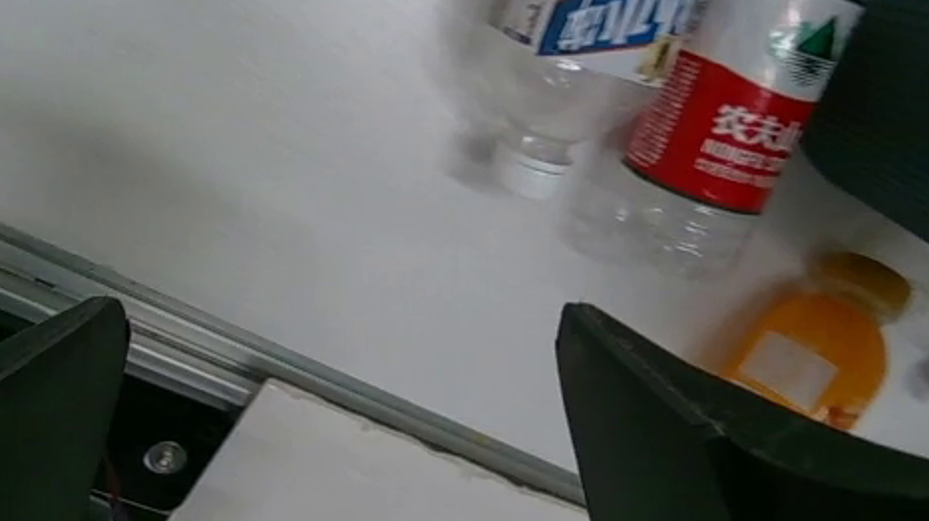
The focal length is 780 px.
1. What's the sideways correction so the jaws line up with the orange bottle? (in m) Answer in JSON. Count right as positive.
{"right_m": 0.225}
